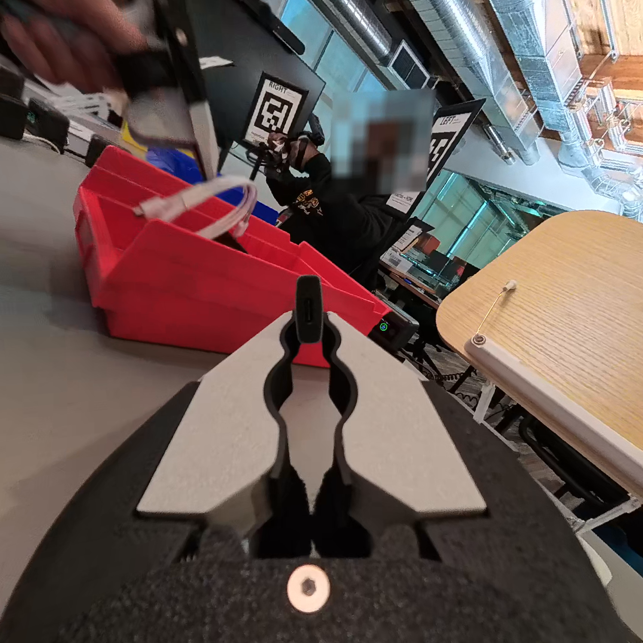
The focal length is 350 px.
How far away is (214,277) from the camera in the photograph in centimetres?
27.2

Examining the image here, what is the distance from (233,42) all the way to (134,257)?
3948mm

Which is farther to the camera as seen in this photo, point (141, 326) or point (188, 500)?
point (141, 326)

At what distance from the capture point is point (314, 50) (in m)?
5.05

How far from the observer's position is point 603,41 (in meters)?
3.69

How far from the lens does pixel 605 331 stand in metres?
0.33

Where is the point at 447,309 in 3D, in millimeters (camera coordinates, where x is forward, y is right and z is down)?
(401, 145, -11)

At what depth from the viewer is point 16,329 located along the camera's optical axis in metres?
0.22

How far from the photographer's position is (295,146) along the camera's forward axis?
1.29 m

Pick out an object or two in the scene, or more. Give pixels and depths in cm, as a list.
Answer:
- wooden tabletop (593,339): 32.8 cm
- bin (214,290): 28.0 cm
- slim dark hub (308,310): 12.2 cm

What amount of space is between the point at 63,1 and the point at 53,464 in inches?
10.66

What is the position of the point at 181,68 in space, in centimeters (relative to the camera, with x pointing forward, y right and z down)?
(25.5, -9.7, -17.3)

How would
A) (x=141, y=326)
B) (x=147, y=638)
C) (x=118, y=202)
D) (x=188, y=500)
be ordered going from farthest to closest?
1. (x=118, y=202)
2. (x=141, y=326)
3. (x=188, y=500)
4. (x=147, y=638)

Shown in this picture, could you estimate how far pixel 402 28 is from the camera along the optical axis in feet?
16.33

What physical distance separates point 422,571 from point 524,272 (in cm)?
41.6

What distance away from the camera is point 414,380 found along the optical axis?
9.5 centimetres

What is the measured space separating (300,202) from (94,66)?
1.11 metres

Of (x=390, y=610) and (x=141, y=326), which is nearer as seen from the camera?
(x=390, y=610)
